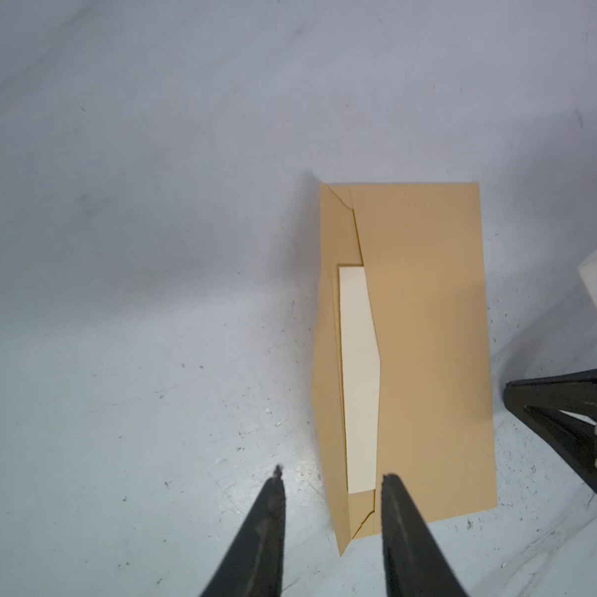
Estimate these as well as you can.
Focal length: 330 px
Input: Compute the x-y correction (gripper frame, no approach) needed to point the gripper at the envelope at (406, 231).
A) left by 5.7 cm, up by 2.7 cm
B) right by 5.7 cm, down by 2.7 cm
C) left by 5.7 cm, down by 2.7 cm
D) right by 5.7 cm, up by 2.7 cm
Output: D)
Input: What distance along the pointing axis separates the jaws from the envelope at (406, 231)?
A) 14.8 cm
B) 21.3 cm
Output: A)
